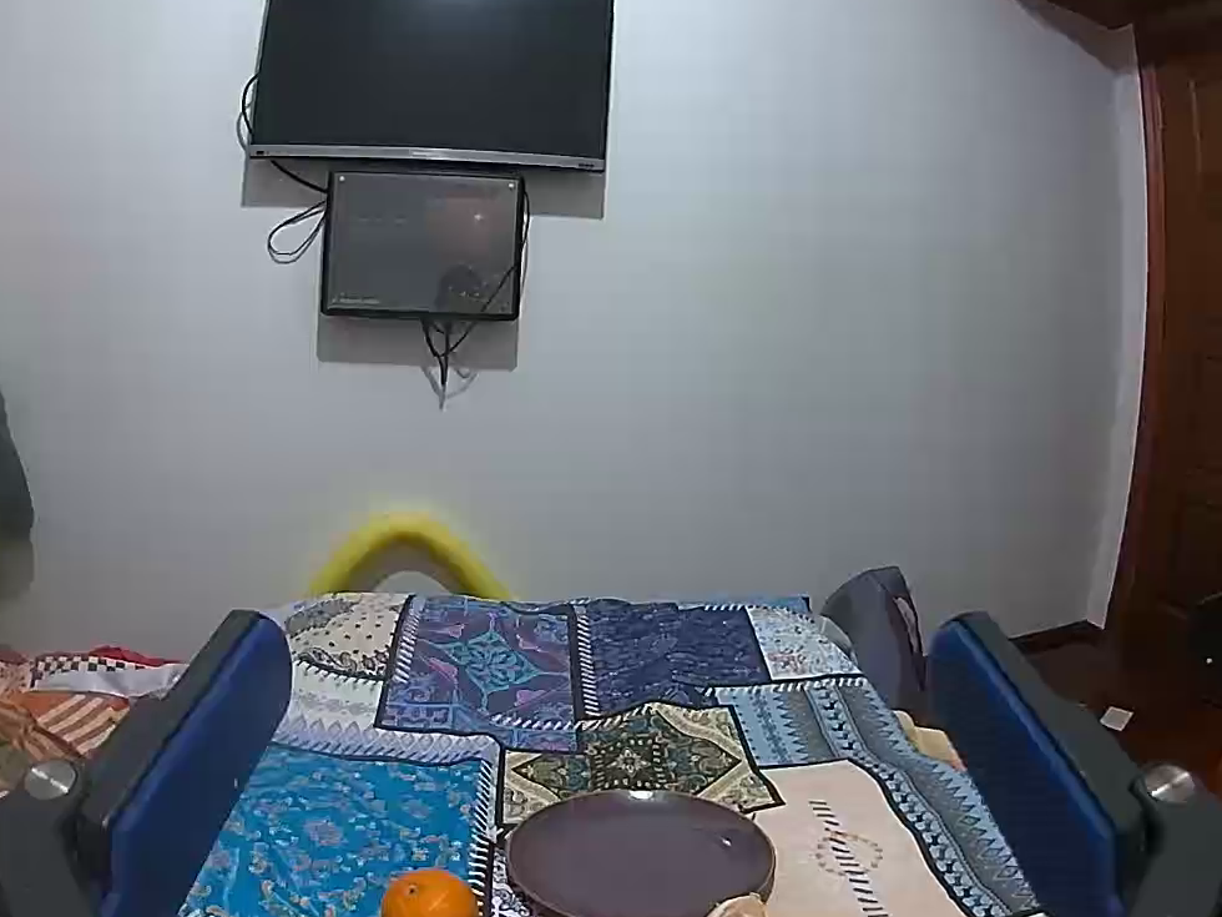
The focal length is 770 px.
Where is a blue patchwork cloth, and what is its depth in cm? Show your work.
Location: (646, 649)
Opposite edges: (590, 658), (760, 649)
Size in pixels = √((760 - 590)² + (658 - 649)²) = 170 px
Physical size ≈ 19.4 cm
Depth = focal length · physical size / size in pixels = 770 · 19.4 / 170 = 87.9 cm
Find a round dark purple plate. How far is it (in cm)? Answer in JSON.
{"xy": [632, 857], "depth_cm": 50.3}
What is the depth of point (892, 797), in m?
0.566
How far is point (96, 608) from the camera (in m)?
1.395
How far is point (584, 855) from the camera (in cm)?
50.0
